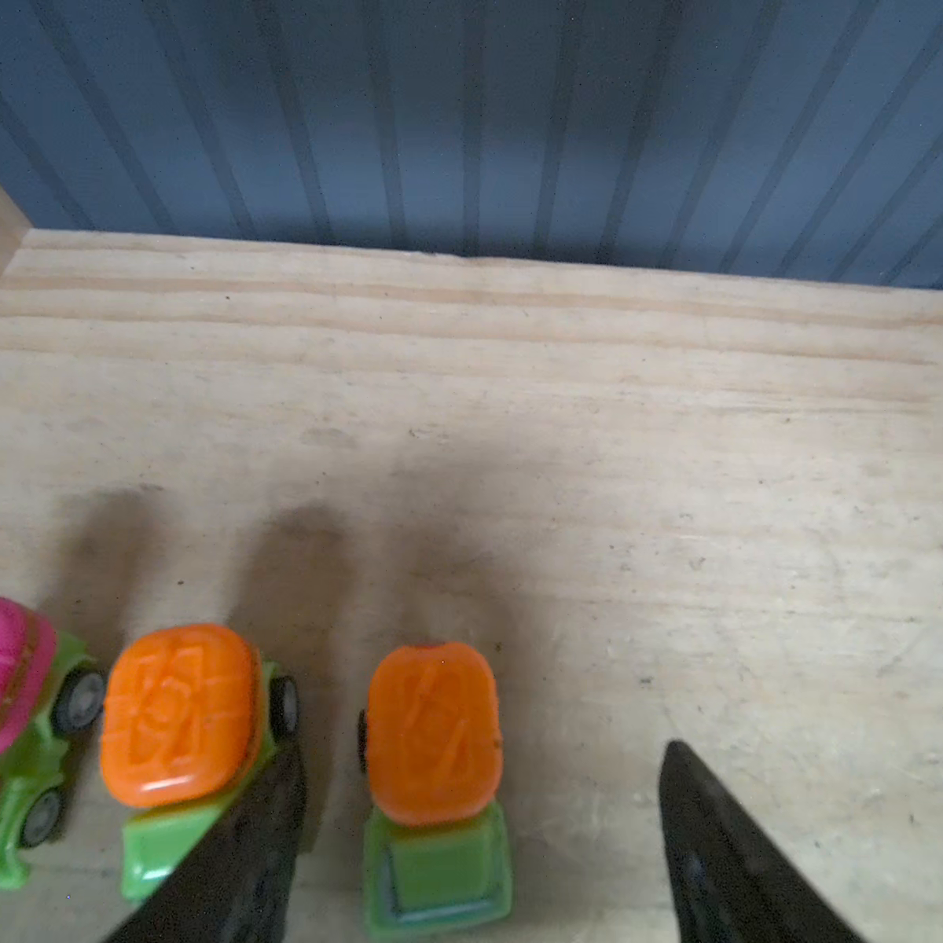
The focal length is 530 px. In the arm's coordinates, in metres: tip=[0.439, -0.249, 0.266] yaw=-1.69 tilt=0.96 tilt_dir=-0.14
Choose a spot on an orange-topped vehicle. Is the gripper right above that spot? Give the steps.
Orange-topped vehicle: at (431, 735)
Where the gripper would land: (476, 778)
Gap right in the picture: about -0.009 m
Gap up in the picture: about 0.006 m
Picture right, in the arm's axes = (cos(yaw), sin(yaw)) = (cos(-1.69), sin(-1.69)) = (-0.119, -0.993)
Picture up, in the arm's axes = (-sin(yaw), cos(yaw)) = (0.993, -0.119)
Move = gap right * picture right + gap up * picture up = -0.009 * (-0.119, -0.993) + 0.006 * (0.993, -0.119) = (0.007, 0.008) m
New position = tip + move = (0.439, -0.249) + (0.007, 0.008) = (0.446, -0.241) m
Distance to move = sqrt(0.007^2 + 0.008^2) = 0.011 m
Lined up (within 0.02 m)? 0.011 < 0.02, so yes
